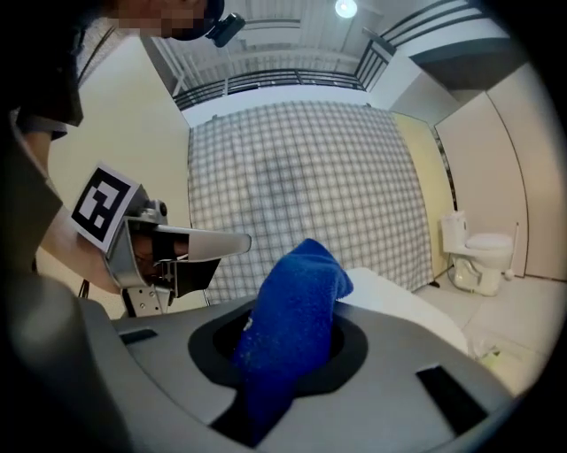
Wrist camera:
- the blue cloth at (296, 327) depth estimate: 6 centimeters
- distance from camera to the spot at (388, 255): 77 centimeters
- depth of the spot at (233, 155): 80 centimeters
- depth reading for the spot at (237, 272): 81 centimeters
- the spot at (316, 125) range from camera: 78 centimeters
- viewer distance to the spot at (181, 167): 72 centimeters
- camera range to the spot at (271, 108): 80 centimeters
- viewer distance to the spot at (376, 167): 76 centimeters
